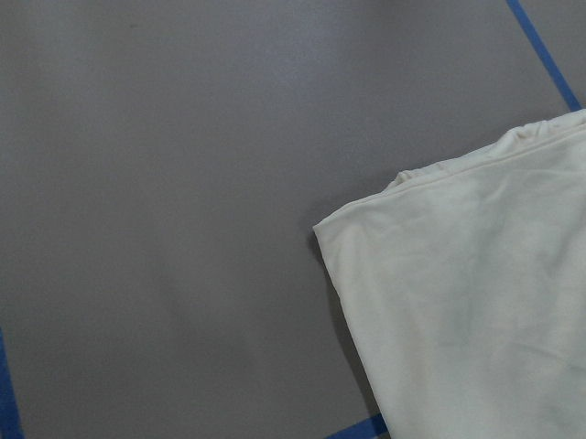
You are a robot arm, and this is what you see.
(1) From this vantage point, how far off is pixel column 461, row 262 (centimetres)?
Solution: 26.2 cm
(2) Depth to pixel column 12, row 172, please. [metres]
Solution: 0.247 m
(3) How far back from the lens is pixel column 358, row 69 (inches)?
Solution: 11.5 in
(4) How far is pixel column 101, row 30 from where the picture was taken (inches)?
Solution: 11.0 in
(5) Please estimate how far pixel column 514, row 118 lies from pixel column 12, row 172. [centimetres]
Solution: 32.4 cm
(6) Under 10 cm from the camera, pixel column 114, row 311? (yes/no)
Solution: No
